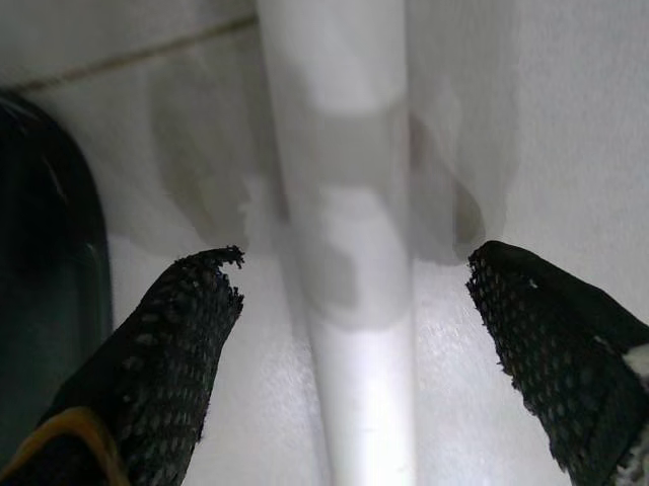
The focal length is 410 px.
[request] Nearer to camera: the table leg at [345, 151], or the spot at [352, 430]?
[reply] table leg at [345, 151]
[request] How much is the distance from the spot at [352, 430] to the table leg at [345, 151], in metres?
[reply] 0.067
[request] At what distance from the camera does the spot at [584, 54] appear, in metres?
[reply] 0.083
